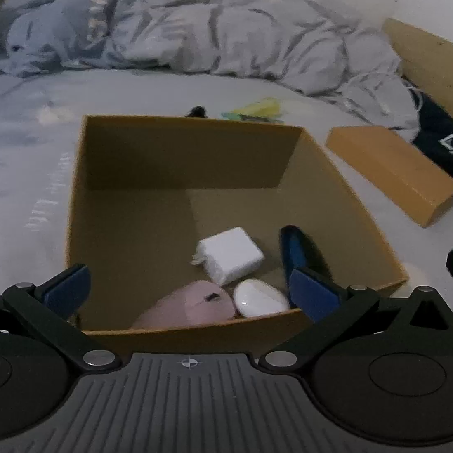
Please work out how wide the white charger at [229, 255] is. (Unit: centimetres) 6.6
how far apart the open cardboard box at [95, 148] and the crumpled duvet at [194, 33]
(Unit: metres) 0.695
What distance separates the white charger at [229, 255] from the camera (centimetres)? 34.1
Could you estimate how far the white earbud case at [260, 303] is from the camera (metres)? 0.309
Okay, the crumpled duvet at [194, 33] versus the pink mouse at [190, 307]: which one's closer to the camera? pink mouse
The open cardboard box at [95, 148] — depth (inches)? 14.8
